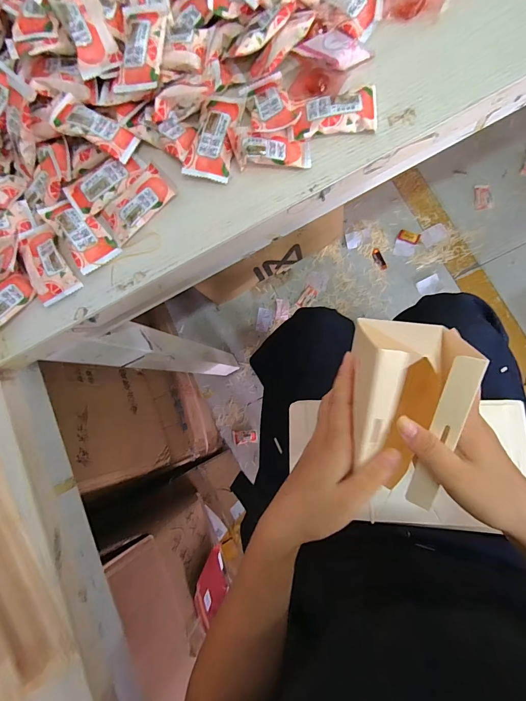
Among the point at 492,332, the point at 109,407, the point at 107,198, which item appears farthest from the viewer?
the point at 109,407

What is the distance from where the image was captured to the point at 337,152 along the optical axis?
0.28 m

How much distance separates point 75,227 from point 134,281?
7.1 centimetres

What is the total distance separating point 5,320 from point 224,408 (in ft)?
2.41

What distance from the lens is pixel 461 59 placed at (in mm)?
270

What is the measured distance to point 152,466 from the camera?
669 millimetres

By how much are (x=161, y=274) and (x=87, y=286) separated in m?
0.07

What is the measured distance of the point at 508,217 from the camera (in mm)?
944

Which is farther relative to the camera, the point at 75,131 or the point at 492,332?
the point at 492,332

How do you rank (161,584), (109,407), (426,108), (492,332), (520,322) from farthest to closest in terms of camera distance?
(520,322) > (109,407) > (161,584) > (492,332) > (426,108)

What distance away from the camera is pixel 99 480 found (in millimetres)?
523

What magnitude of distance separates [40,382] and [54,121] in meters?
0.26

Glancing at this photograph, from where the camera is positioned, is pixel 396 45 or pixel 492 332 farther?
pixel 492 332

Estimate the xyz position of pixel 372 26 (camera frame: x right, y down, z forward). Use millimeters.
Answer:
(91, -271, 285)

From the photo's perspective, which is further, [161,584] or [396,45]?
[161,584]

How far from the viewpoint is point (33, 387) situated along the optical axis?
0.36 m

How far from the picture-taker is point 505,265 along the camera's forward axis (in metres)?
0.94

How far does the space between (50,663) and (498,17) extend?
0.61 m

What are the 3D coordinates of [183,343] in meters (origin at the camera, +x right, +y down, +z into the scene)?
(-0.150, -0.014, 0.646)

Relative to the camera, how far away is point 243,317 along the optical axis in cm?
102.2

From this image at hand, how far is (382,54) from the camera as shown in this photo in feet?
0.93

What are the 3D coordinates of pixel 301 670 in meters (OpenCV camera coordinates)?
(0.034, 0.281, 0.299)

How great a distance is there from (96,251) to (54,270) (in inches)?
1.59
